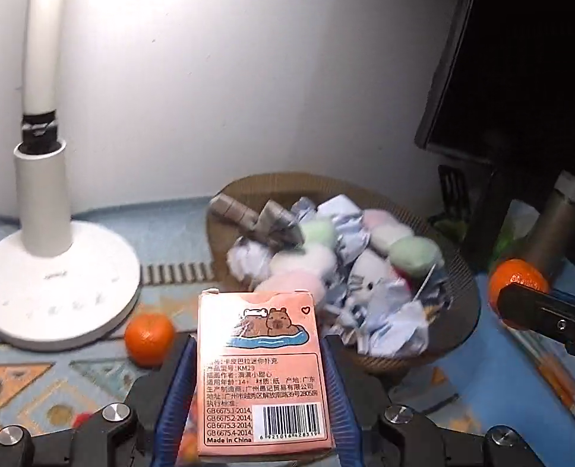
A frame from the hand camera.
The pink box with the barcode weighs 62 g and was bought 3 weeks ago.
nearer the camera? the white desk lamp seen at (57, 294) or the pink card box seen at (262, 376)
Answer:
the pink card box
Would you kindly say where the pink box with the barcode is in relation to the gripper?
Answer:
The pink box is between the gripper's two dark fingers.
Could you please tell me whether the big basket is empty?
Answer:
No, it isn't.
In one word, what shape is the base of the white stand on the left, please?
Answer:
Round
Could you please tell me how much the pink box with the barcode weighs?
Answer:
62 g
